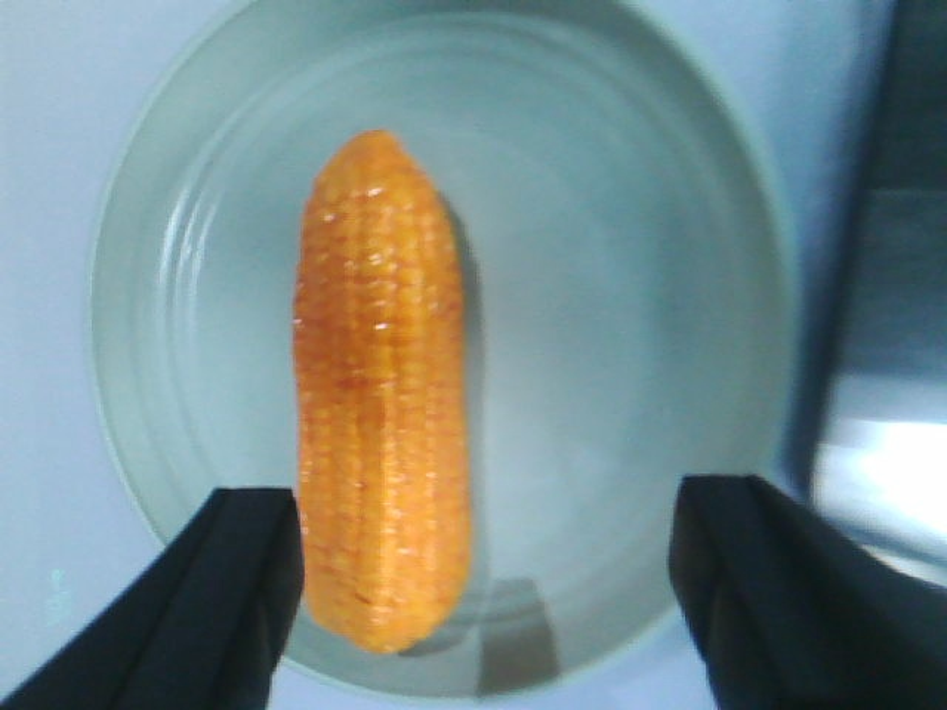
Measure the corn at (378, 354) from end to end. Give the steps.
True size: about 13.1 cm
Edges: (371, 132), (389, 651)
Size in pixels = sqrt((389 - 371)^2 + (651 - 132)^2) = 519 px
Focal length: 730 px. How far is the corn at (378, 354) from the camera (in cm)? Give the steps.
Depth = focal length * true size / size in pixels = 730 * 13.1 / 519 = 18.4 cm
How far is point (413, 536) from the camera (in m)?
0.183
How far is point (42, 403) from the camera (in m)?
0.270
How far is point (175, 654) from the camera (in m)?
0.072
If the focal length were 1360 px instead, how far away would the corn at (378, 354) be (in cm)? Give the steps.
Depth = focal length * true size / size in pixels = 1360 * 13.1 / 519 = 34.3 cm
